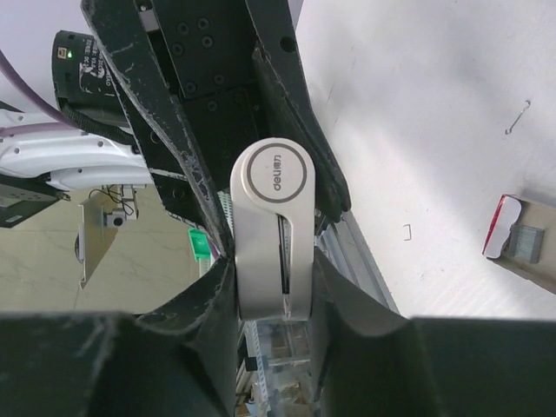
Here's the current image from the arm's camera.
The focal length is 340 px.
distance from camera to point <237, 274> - 11.2 centimeters
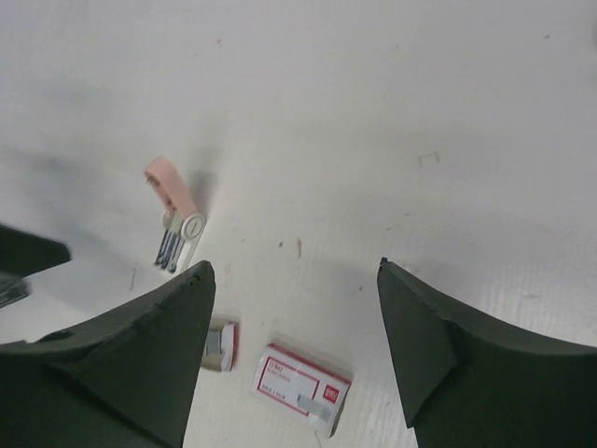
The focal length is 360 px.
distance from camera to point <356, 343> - 26.1 centimeters
